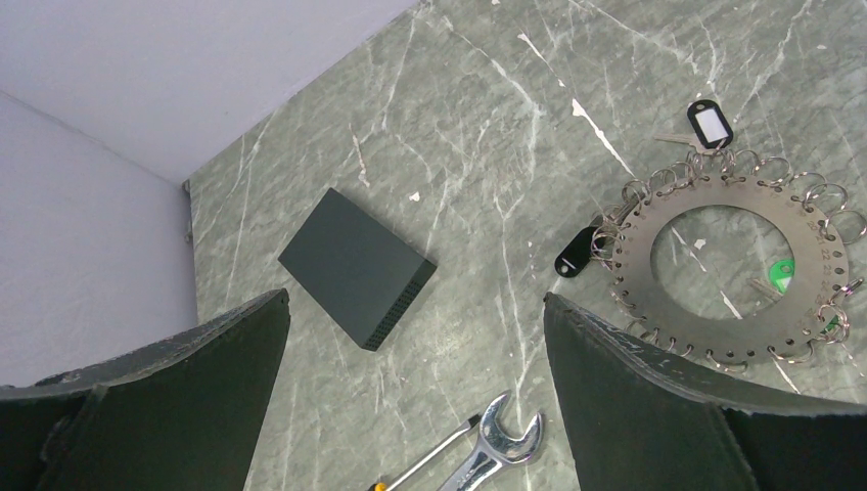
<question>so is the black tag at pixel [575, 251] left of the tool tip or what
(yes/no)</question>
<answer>No</answer>
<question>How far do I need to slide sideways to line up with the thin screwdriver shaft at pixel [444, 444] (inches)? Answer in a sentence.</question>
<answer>Taken left-right from the claw, the thin screwdriver shaft at pixel [444, 444] is located 0.6 inches right.</answer>
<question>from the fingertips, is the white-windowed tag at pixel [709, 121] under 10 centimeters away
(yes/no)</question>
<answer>No</answer>
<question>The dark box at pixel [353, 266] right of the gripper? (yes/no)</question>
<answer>No</answer>
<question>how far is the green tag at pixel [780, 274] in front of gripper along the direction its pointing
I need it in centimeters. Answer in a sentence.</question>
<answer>The remaining forward travel before the fingers are even with the green tag at pixel [780, 274] is 9.4 centimeters.</answer>
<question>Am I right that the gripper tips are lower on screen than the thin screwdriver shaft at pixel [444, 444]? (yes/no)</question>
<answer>No.</answer>
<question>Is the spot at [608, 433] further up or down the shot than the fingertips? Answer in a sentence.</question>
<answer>The spot at [608, 433] is further down in the shot.</answer>
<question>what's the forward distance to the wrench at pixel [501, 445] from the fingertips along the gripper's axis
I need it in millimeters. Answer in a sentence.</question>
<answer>Depth-wise, along the approach, the wrench at pixel [501, 445] lies in front of the fingers by 14 millimeters.</answer>
